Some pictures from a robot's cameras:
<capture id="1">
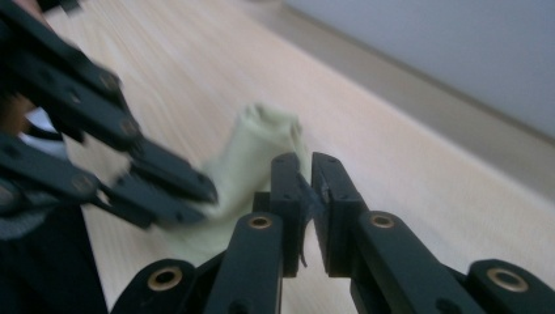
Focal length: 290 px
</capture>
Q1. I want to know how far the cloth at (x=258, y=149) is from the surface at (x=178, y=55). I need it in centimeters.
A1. They're about 18.1 cm apart.

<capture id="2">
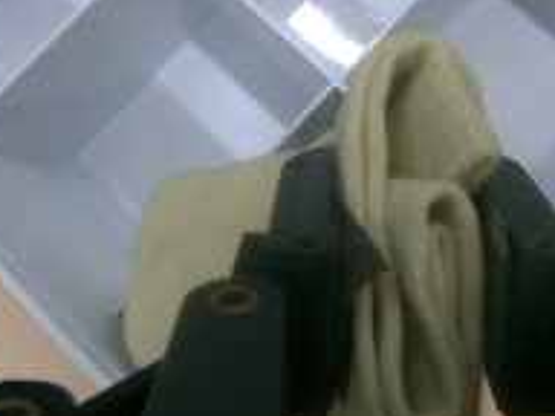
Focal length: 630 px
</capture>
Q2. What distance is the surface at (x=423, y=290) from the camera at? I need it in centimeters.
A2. Maybe 8.2 cm.

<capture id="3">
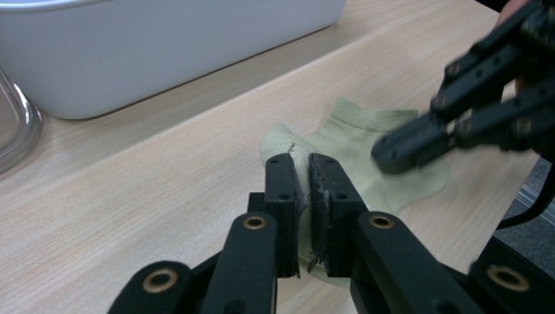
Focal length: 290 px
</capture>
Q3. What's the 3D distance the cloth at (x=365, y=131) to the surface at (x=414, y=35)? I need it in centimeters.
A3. I get 19.0 cm.

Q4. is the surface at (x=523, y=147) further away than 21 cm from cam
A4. no

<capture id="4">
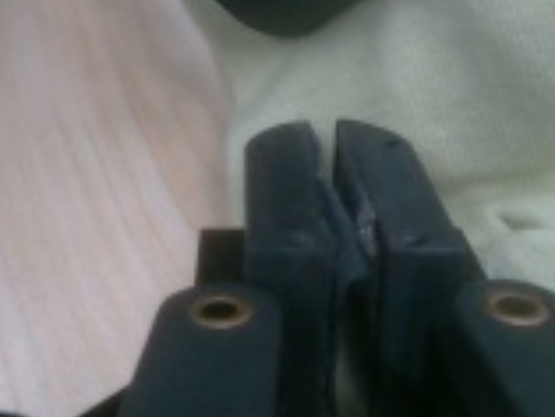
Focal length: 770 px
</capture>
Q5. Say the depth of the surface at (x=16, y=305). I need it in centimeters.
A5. About 12.4 cm.

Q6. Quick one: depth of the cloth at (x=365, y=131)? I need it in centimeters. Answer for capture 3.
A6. It's roughly 22.6 cm from the lens.

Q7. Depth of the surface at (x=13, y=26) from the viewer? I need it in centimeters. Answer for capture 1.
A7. It's 10.5 cm away.

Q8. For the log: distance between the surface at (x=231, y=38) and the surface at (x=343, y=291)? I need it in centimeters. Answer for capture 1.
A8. 22.6 cm or so.

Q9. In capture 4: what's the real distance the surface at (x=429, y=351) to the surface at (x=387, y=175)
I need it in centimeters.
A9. ~1.9 cm

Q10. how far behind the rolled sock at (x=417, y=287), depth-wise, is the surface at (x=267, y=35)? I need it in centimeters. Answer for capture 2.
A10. It's 8.7 cm farther away.

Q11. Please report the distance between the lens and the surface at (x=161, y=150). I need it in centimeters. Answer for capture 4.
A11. It's about 13.3 cm away.

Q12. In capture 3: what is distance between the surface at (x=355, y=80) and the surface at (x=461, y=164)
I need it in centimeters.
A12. Around 11.4 cm, point to point.

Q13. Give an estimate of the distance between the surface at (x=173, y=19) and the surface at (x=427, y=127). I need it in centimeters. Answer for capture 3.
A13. That's roughly 15.9 cm.

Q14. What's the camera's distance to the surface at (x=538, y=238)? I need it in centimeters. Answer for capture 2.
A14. Estimated at 7.5 cm.

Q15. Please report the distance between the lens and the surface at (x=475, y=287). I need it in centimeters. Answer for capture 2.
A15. 8.4 cm, roughly.

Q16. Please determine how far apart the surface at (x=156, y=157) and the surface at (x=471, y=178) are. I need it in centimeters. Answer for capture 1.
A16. Roughly 15.2 cm in a straight line.

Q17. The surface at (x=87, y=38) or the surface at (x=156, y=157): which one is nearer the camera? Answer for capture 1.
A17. The surface at (x=156, y=157) is closest.

